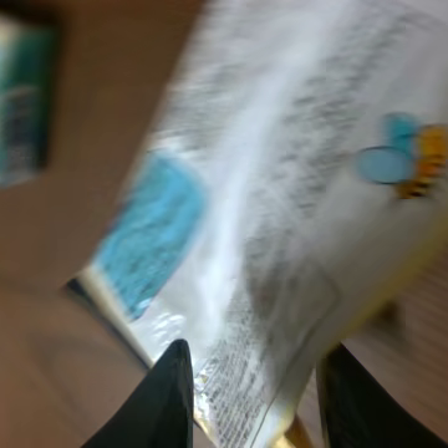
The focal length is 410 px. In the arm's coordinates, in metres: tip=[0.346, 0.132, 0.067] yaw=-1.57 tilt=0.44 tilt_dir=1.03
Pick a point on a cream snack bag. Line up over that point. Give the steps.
Cream snack bag: at (352, 131)
Where the gripper would land: (312, 273)
Gap right in the image ≈ 0.012 m
Gap up in the image ≈ 0.056 m
Image right, in the arm's axes = (cos(yaw), sin(yaw)) = (cos(-1.57), sin(-1.57)) = (0.001, -1.000)
Image up, in the arm's axes = (-sin(yaw), cos(yaw)) = (1.000, 0.001)
Move = gap right · image right + gap up · image up = 0.012 · (0.001, -1.000) + 0.056 · (1.000, 0.001) = (0.056, -0.012) m
New position = tip + move = (0.346, 0.132) + (0.056, -0.012) = (0.402, 0.120) m
Length of the move = √(0.056² + (-0.012)²) = 0.057 m
Lined up to begin with (within 0.02 m)? 0.057 ≥ 0.02, so no
